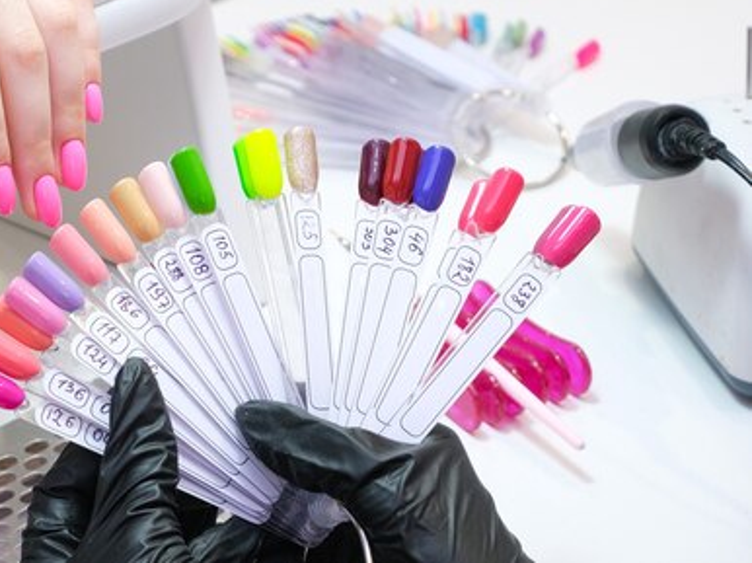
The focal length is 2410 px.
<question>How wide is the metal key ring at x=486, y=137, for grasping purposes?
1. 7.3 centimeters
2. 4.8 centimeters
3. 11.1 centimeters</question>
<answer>2</answer>
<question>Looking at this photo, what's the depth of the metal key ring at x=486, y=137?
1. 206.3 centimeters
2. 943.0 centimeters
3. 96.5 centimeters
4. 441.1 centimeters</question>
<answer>3</answer>
